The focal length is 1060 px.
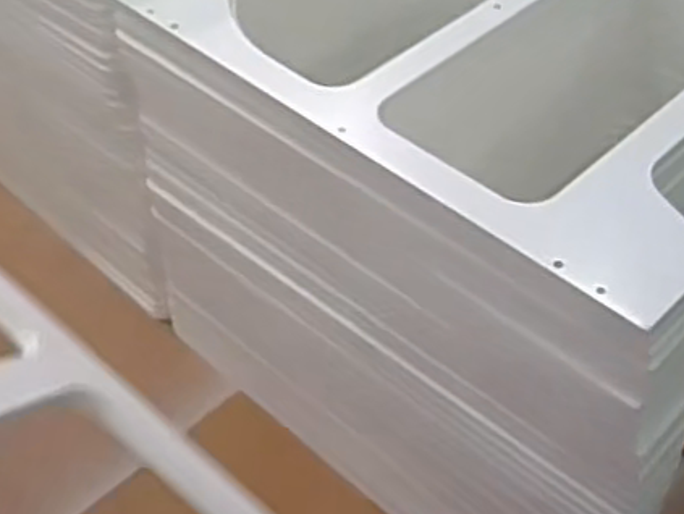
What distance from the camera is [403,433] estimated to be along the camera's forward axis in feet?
3.130

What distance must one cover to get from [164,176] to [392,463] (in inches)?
13.87

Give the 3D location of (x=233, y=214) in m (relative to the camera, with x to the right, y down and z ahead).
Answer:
(-0.099, -0.041, 0.996)

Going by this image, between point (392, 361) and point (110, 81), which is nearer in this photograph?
point (392, 361)

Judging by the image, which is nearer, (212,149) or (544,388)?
(544,388)

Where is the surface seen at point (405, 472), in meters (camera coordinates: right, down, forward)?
(0.059, 0.197, 0.987)

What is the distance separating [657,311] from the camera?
2.052ft

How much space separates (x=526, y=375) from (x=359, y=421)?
0.862ft

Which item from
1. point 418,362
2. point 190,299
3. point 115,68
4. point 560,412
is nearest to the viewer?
point 560,412

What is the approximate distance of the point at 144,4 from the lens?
2.951ft

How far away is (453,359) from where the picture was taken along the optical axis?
839 mm

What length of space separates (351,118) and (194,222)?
0.332m

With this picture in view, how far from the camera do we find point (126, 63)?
38.73 inches

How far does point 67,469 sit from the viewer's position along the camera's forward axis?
3.556ft

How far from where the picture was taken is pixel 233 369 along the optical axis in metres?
1.169

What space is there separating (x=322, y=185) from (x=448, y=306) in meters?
0.147

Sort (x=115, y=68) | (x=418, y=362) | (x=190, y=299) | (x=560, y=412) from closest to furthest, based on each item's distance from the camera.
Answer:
(x=560, y=412) < (x=418, y=362) < (x=115, y=68) < (x=190, y=299)

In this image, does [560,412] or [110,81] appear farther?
[110,81]

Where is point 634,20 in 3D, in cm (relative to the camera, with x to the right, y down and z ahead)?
(28.8, -23.3, 100.9)

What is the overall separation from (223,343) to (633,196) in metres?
0.573

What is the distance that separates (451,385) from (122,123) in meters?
0.423

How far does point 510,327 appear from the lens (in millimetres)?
764

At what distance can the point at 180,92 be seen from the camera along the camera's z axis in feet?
3.144
